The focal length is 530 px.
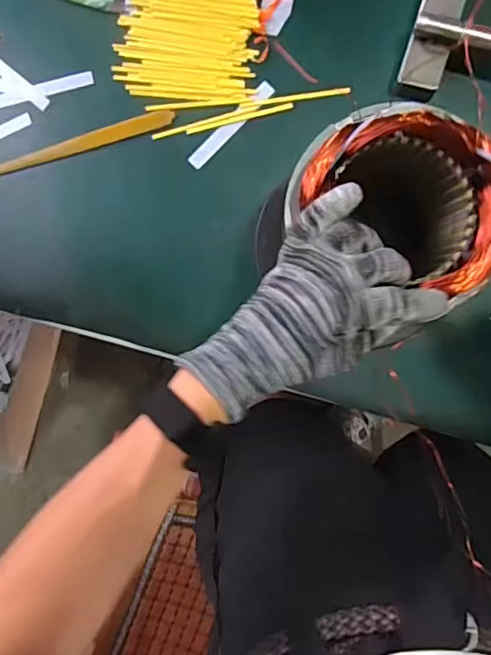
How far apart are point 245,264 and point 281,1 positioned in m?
0.263

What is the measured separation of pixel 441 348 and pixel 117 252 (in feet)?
1.139

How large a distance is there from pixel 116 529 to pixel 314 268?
0.633 ft

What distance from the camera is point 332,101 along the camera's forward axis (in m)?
0.523

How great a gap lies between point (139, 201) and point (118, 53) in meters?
0.153

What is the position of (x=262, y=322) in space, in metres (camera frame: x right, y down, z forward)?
(0.010, -0.003, 0.334)

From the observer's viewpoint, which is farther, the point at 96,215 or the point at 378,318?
the point at 96,215

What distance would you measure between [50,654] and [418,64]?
537mm

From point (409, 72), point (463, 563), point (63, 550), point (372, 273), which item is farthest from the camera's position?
point (409, 72)

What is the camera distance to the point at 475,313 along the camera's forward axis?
1.776 ft

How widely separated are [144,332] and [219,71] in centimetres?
27.8

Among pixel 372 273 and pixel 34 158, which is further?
pixel 34 158

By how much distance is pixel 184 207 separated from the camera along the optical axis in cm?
54.2

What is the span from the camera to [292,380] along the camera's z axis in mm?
341

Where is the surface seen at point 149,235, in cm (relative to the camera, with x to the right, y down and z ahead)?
(-9.9, -9.5, 54.4)

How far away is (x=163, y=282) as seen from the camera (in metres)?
0.549

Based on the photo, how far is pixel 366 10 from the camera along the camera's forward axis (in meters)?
0.515

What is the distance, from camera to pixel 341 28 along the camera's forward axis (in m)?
0.520

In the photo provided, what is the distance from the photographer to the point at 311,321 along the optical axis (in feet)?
1.066

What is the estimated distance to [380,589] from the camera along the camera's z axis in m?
0.372

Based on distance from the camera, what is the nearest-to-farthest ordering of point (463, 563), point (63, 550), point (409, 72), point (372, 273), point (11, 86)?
point (63, 550)
point (372, 273)
point (463, 563)
point (409, 72)
point (11, 86)

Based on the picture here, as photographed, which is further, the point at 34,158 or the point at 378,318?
the point at 34,158

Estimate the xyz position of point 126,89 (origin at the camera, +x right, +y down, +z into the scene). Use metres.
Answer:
(-0.123, -0.246, 0.539)
